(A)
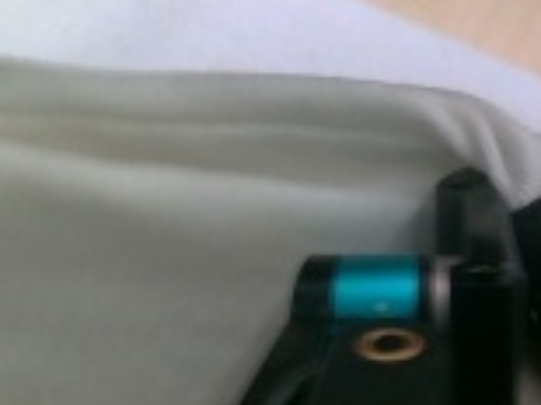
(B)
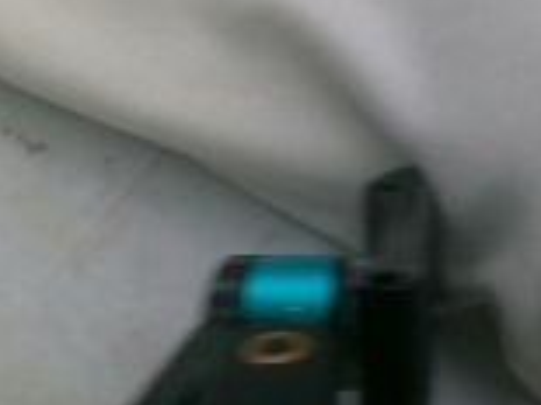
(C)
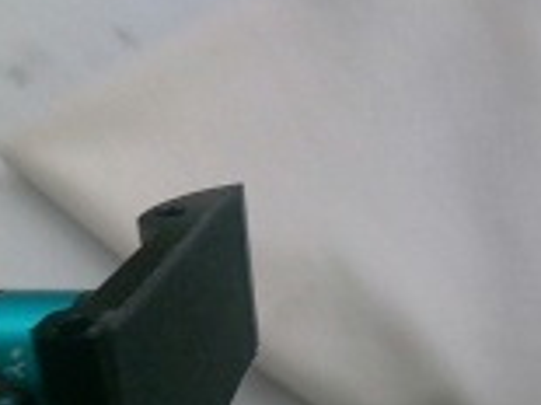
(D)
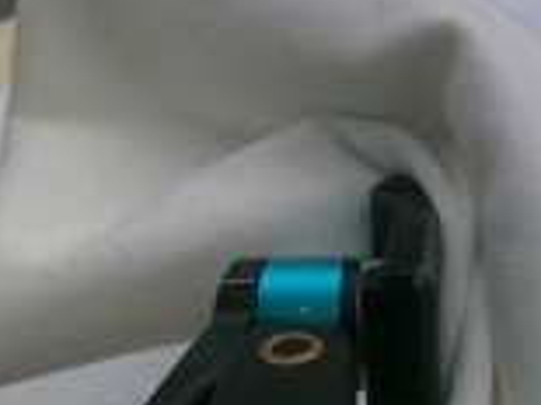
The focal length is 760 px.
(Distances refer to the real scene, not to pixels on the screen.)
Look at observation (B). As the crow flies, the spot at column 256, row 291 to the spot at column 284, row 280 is 0.3 centimeters.
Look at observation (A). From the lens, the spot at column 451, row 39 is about 36.5 centimeters away.
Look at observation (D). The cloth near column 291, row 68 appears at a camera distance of 12.0 centimeters.
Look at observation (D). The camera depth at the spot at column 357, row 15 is 11.9 centimeters.
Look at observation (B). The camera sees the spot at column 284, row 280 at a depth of 8.2 centimeters.
